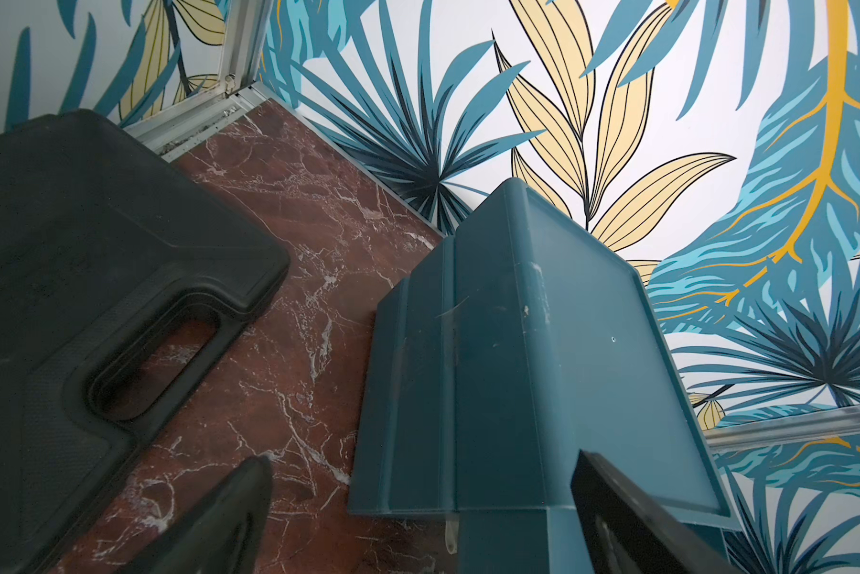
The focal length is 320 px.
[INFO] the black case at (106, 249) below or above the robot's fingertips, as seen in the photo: above
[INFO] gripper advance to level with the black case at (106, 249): 13.6 cm
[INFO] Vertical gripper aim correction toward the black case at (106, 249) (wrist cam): up
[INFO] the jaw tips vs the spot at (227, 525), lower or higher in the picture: higher
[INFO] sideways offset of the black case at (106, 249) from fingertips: left by 20.9 cm
